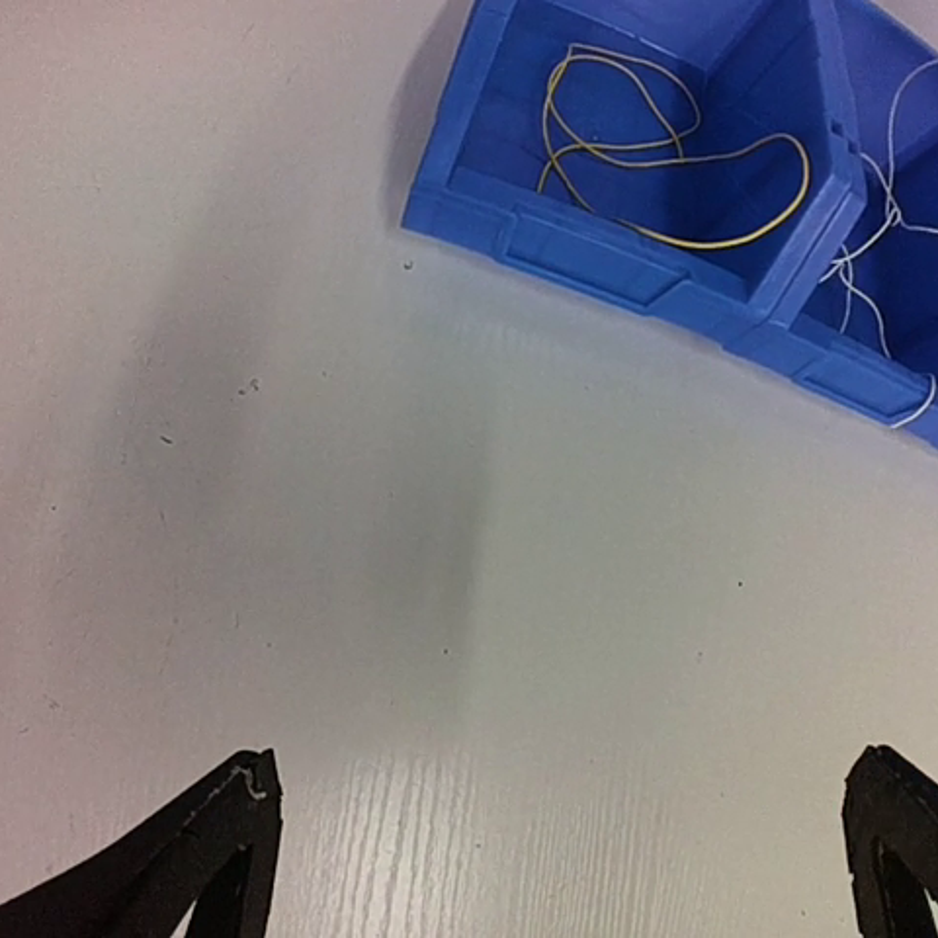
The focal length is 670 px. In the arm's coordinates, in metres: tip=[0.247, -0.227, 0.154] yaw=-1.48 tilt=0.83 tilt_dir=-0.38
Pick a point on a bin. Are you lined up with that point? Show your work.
Bin: pixel (602, 264)
Where the gripper would land if lowered vertically: (381, 708)
Error right in the picture: about 0.069 m
Error up in the picture: about 0.171 m
Picture right, in the arm's axes = (cos(yaw), sin(yaw)) = (cos(-1.48), sin(-1.48)) = (0.091, -0.996)
Picture up, in the arm's axes = (-sin(yaw), cos(yaw)) = (0.996, 0.091)
Move = error right * picture right + error up * picture up = 0.069 * (0.091, -0.996) + 0.171 * (0.996, 0.091) = (0.177, -0.053) m
New position = tip + move = (0.247, -0.227) + (0.177, -0.053) = (0.424, -0.280) m
Length of the move = sqrt(0.177^2 + (-0.053)^2) = 0.185 m
Lined up (within 0.02 m)? 0.185 >= 0.02, so no
